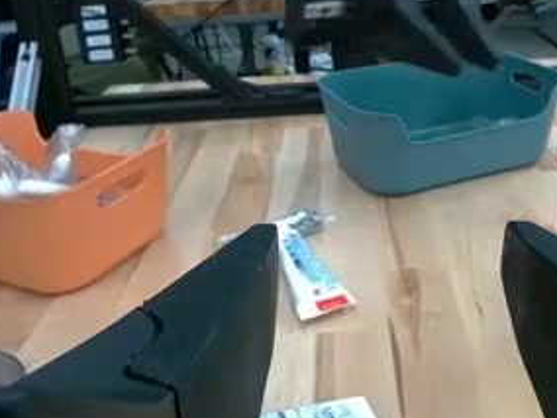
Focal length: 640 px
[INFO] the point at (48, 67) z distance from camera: 755 mm
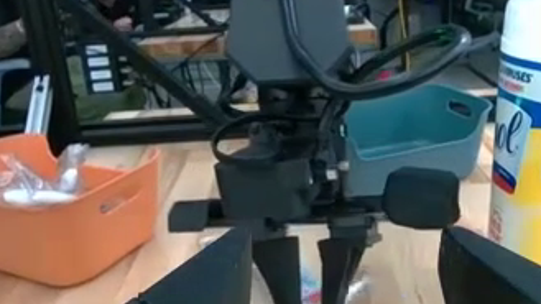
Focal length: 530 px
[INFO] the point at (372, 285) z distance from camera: 397 mm
